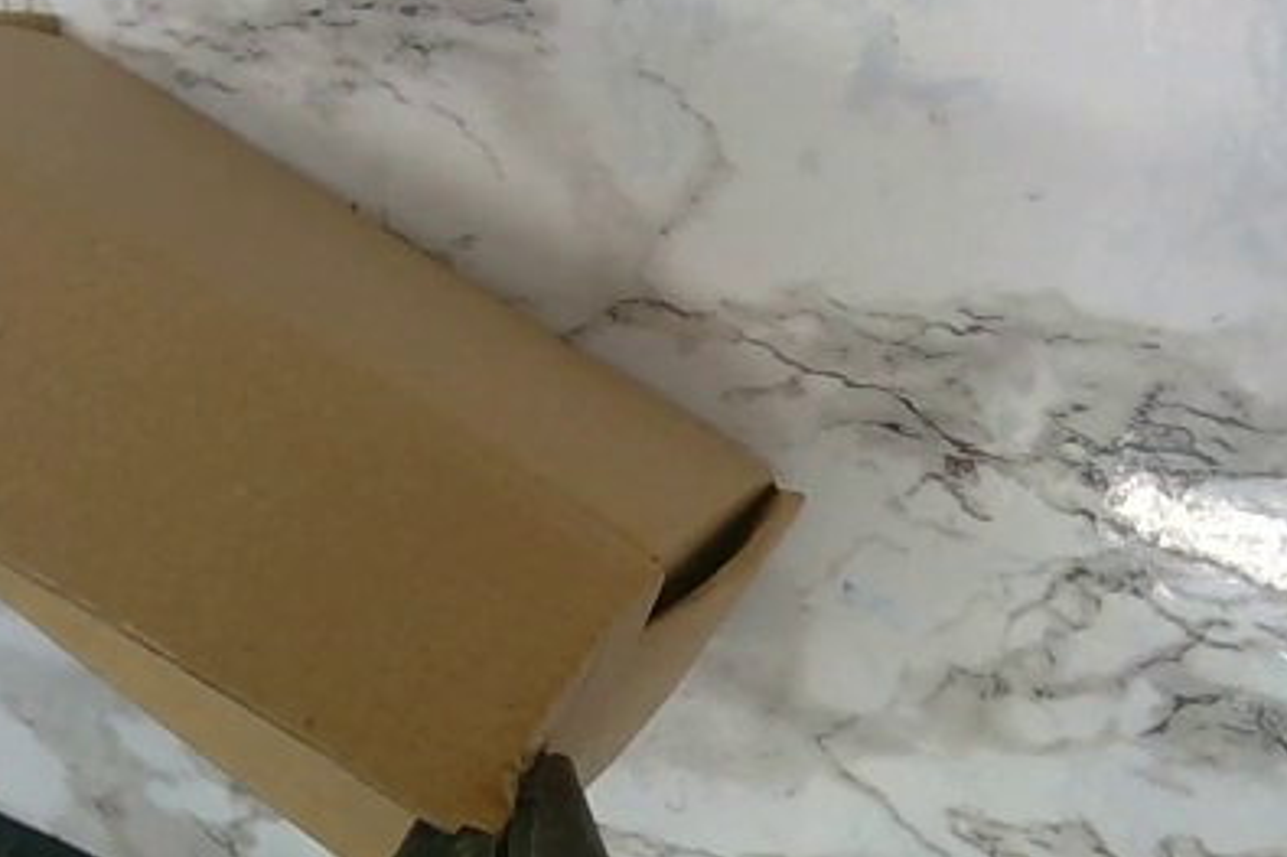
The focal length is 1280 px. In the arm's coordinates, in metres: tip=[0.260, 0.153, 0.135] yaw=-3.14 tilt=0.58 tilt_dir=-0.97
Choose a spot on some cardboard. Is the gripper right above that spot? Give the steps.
Cardboard: at (382, 542)
Spot straight below the gripper: (572, 704)
Offset right in the image ≈ -0.019 m
Offset up in the image ≈ 0.024 m
Image right, in the arm's axes = (cos(yaw), sin(yaw)) = (cos(-3.14), sin(-3.14)) = (-1.000, -0.002)
Image up, in the arm's axes = (-sin(yaw), cos(yaw)) = (0.002, -1.000)
Move = offset right * image right + offset up * image up = -0.019 * (-1.000, -0.002) + 0.024 * (0.002, -1.000) = (0.019, -0.024) m
New position = tip + move = (0.260, 0.153) + (0.019, -0.024) = (0.279, 0.129) m
Length of the move = sqrt(0.019^2 + (-0.024)^2) = 0.031 m
Lined up (within 0.02 m)? 0.031 >= 0.02, so no
